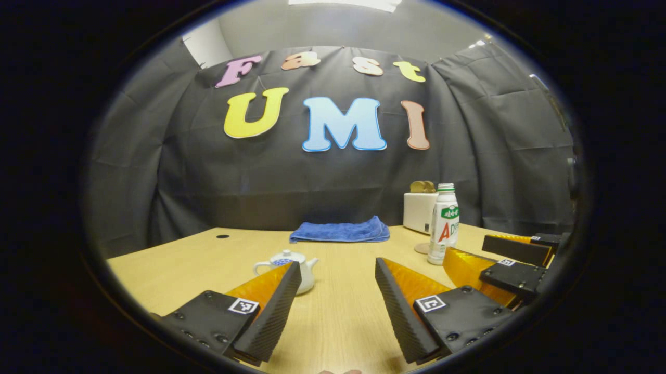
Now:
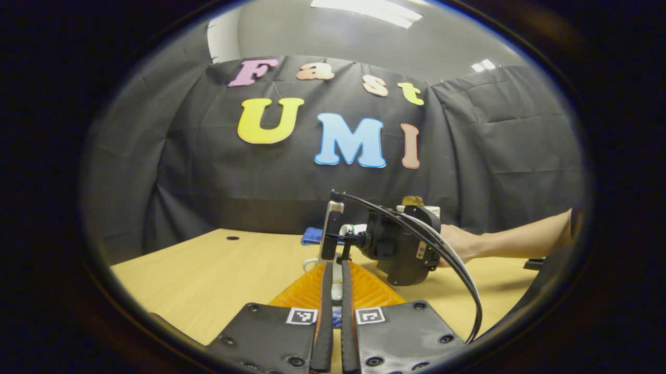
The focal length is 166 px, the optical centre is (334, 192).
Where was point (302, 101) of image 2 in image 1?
[286, 89]
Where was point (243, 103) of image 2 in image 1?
[229, 100]
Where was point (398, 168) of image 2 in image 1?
[404, 151]
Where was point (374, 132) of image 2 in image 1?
[370, 111]
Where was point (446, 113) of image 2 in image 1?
[452, 89]
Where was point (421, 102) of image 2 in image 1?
[422, 79]
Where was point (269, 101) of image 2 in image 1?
[254, 94]
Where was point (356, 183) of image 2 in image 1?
[352, 169]
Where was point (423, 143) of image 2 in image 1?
[430, 120]
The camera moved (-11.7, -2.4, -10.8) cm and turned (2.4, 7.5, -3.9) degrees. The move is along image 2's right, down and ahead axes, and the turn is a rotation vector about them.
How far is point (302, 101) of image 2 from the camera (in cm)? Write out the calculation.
Same point in image 1: (286, 89)
Lens distortion: too large to triangulate
Estimated depth ~ 79.5 cm
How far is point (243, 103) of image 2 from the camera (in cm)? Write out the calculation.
Same point in image 1: (229, 100)
Lens distortion: too large to triangulate
Estimated depth ~ 73.2 cm
